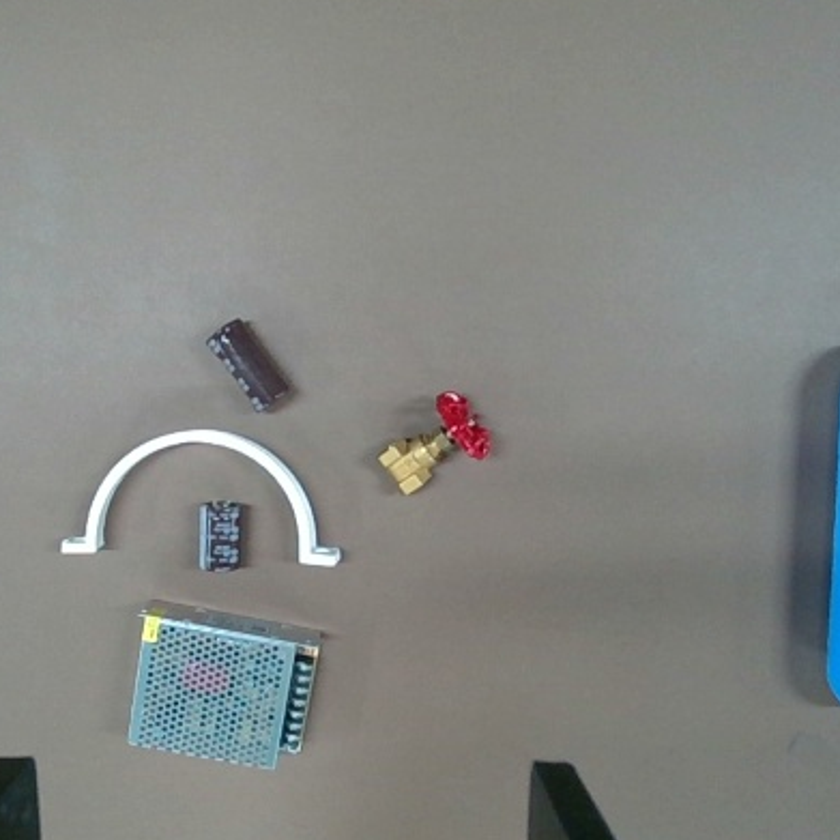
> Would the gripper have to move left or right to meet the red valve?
Right
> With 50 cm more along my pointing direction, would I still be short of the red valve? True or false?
False
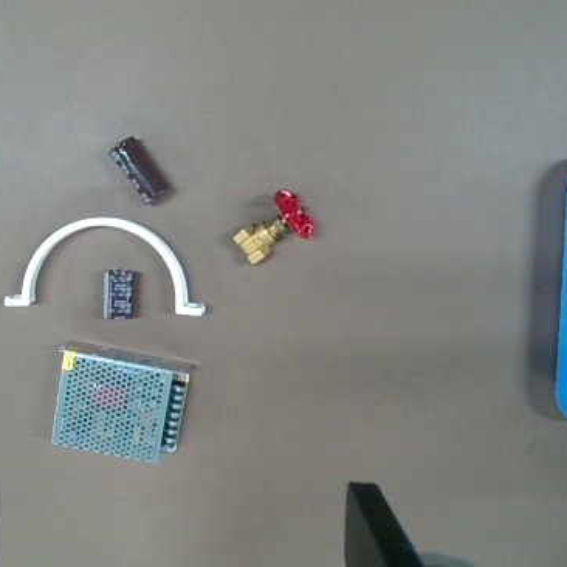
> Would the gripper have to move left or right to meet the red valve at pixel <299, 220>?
Right
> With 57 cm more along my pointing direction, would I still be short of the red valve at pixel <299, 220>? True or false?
False
